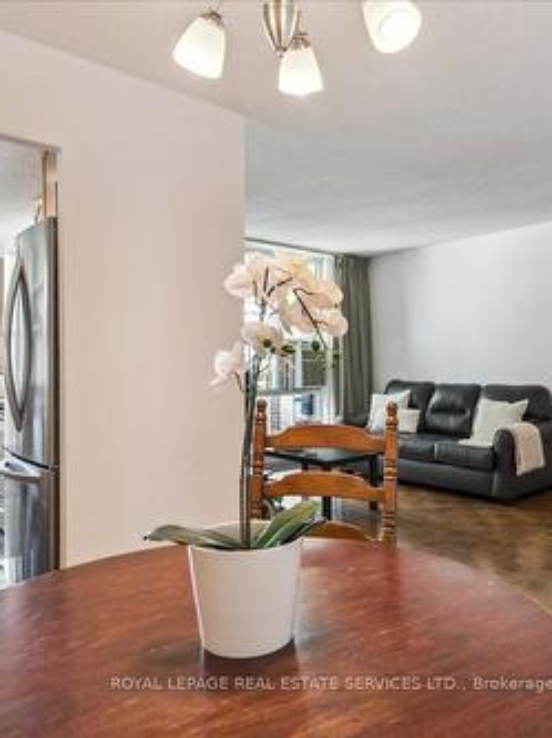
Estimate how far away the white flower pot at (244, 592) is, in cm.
87.5
